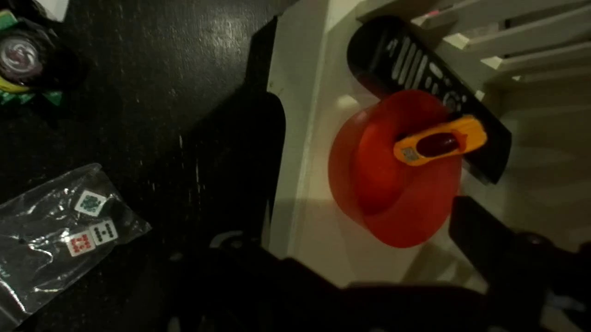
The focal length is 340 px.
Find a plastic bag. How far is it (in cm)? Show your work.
Position in the image: (93, 222)
Edges: (15, 197), (76, 280)
Apparent size = √((76 − 15)² + (280 − 197)²) = 103 px
Actual size ≈ 7.3 cm
Distance = focal length × actual size / apparent size = 340 × 7.3 / 103 = 24.1 cm
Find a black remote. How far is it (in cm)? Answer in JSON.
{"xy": [434, 83], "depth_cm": 28.4}
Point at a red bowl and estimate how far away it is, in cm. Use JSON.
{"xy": [397, 207], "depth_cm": 30.0}
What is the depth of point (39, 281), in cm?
23.9
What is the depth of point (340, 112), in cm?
26.9
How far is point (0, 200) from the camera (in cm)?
23.1
